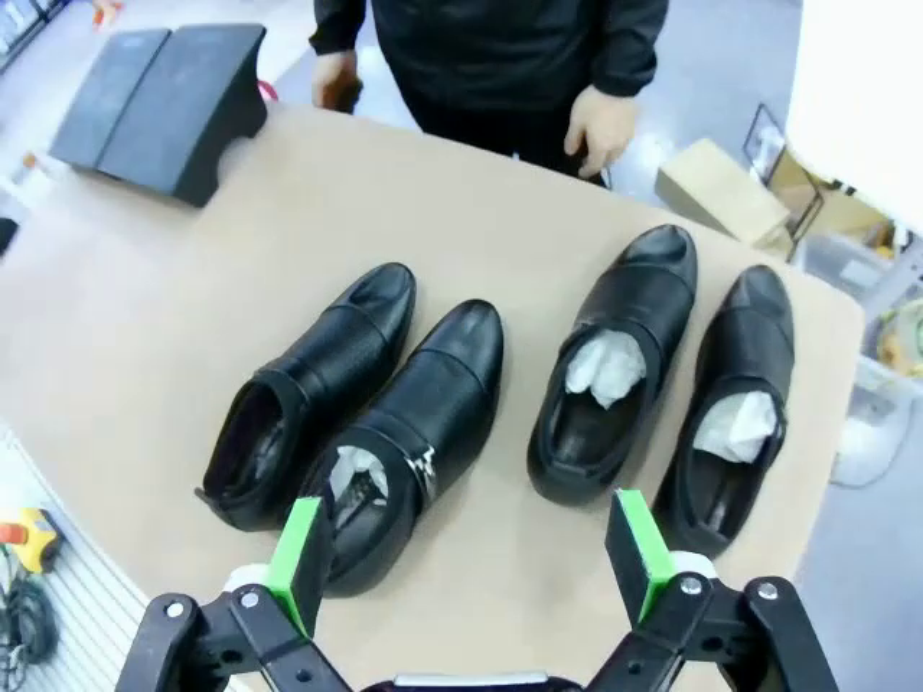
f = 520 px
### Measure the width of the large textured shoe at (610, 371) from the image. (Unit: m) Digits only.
0.076

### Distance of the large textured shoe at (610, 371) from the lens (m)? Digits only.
0.384

